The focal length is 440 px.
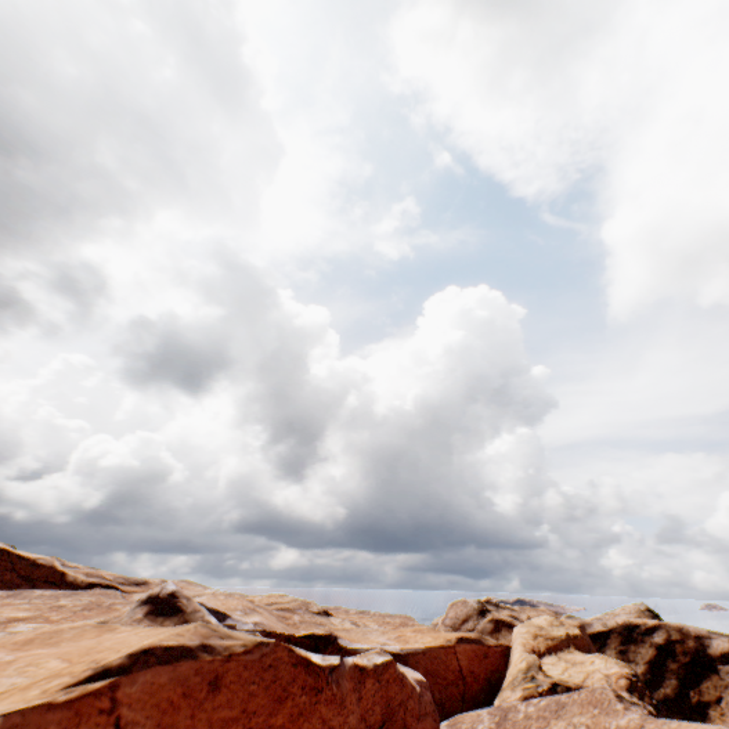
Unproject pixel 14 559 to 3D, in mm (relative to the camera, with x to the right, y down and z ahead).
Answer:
(-34814, 19913, 44189)

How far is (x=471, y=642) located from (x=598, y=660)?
30.7 feet

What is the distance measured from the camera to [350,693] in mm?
15174

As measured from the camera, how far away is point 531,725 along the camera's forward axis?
66.9ft

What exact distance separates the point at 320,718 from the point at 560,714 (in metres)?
14.0

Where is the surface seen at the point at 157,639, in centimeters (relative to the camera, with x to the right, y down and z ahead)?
(-511, 692, 1078)

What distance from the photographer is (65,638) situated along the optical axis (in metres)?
12.5

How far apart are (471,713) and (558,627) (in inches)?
778

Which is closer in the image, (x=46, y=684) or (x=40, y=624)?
(x=46, y=684)

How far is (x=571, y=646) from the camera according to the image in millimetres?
36187

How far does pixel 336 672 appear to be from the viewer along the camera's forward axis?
48.8 ft

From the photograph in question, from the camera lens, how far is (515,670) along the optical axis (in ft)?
102

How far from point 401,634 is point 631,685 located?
56.7 ft

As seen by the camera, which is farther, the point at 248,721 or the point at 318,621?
the point at 318,621

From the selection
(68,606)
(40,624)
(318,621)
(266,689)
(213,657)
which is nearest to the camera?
(213,657)

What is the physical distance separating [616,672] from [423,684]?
682 inches

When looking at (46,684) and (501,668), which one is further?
(501,668)

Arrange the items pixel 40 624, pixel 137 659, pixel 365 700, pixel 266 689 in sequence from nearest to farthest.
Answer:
pixel 137 659 < pixel 266 689 < pixel 365 700 < pixel 40 624

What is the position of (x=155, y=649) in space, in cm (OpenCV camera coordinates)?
(-473, 658, 989)

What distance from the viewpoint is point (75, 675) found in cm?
896

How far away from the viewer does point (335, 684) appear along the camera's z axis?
14424 mm

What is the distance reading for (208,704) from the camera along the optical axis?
10.1 meters

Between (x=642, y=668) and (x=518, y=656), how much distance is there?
15.1 meters
